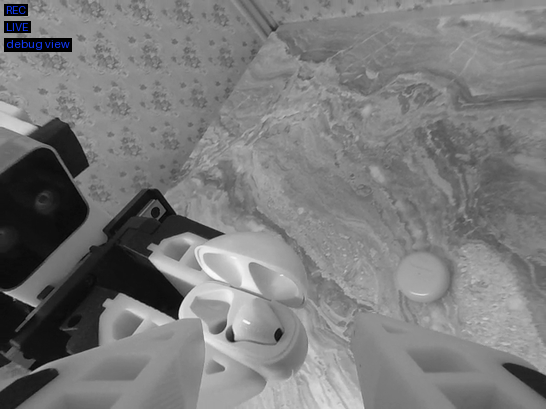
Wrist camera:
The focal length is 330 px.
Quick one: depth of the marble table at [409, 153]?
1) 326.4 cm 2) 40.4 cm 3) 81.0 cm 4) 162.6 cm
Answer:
2
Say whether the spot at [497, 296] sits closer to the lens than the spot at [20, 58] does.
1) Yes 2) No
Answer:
1
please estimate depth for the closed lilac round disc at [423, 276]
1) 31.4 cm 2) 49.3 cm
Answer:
1
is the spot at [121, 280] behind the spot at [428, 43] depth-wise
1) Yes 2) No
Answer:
2
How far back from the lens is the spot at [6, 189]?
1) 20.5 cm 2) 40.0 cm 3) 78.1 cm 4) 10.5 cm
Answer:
4
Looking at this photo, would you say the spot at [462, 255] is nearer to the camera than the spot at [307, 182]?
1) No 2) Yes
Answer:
2
